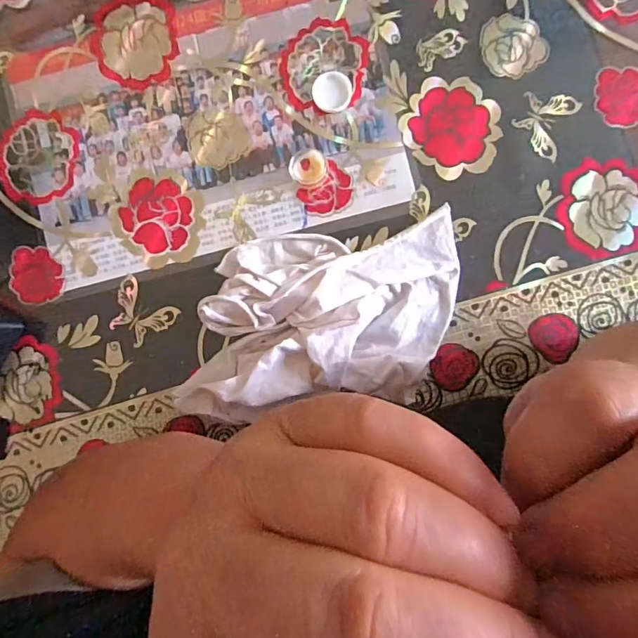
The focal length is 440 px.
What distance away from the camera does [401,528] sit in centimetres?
7.8

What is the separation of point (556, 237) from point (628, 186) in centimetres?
6.8

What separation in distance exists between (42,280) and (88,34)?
0.207m

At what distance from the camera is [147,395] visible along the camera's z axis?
36.0 cm

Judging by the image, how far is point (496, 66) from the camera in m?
0.354

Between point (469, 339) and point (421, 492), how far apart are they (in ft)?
0.932

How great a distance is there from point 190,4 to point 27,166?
0.190m

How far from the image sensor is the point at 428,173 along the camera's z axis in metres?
0.354

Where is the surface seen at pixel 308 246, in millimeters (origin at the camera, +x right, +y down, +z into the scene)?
(-8, -57, 352)

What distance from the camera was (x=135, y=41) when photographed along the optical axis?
0.366 meters

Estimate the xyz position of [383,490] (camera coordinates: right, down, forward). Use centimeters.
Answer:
(1.2, 3.1, 8.1)

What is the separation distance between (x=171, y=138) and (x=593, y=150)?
1.105ft

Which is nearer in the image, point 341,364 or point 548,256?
point 341,364

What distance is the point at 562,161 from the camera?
1.143ft

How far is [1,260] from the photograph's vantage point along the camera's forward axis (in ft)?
1.212

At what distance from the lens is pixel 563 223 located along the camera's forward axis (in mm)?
349

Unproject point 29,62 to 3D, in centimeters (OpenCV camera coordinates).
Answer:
(-24.0, -21.3, 36.8)

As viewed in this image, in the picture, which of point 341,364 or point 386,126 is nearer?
point 341,364

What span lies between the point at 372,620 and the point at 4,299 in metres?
0.406

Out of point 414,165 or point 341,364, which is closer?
point 341,364

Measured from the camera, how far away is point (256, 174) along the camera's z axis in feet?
1.183
